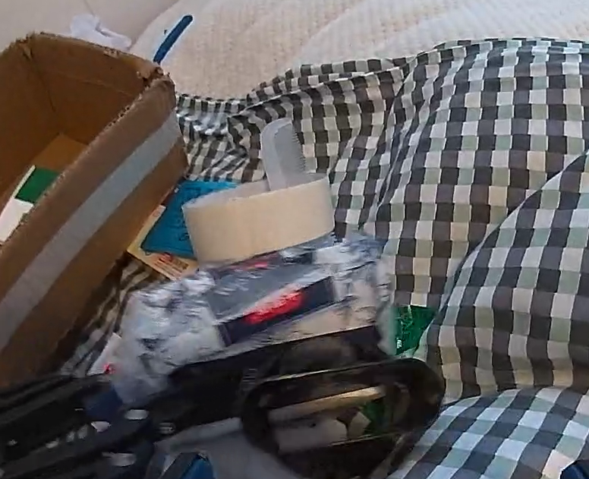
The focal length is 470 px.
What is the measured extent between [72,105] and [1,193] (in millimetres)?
120

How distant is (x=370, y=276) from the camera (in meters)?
0.195

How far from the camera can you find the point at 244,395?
0.156 metres

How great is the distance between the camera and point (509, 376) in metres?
0.177

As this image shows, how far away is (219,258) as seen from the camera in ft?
0.775

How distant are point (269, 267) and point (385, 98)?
17.9 cm

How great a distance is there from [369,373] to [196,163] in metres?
0.296

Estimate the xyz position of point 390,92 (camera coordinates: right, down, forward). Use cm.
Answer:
(6.3, -10.6, 31.7)

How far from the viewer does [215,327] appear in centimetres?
17.7

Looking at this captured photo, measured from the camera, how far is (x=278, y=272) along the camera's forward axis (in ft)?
0.644

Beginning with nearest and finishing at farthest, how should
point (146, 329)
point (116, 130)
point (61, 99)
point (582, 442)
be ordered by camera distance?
1. point (582, 442)
2. point (146, 329)
3. point (116, 130)
4. point (61, 99)

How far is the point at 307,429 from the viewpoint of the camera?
0.532ft

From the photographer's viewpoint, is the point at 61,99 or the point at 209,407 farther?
the point at 61,99

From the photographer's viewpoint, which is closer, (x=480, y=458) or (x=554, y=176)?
(x=480, y=458)

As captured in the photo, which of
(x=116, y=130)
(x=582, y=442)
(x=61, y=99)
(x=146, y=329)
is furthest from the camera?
(x=61, y=99)

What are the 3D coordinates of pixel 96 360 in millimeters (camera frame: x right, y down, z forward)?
(-149, 80, 317)

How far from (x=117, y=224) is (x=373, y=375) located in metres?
0.243

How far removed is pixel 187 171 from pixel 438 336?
27.2 centimetres

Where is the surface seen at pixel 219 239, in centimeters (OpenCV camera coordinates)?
(-3.8, -0.1, 23.5)

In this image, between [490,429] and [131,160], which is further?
[131,160]

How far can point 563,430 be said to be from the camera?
13.7cm

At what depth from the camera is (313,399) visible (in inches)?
6.11

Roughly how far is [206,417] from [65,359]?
0.703ft
